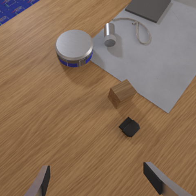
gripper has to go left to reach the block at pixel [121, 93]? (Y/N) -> N
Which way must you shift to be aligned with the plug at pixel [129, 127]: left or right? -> right
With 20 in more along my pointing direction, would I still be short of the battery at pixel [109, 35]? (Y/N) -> N
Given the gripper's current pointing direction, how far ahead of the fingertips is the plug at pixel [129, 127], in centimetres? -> approx. 17.0 cm
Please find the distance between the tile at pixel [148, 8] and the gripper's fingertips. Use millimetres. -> approx. 445 mm
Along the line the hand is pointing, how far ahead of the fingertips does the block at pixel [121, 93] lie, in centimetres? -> approx. 16.6 cm
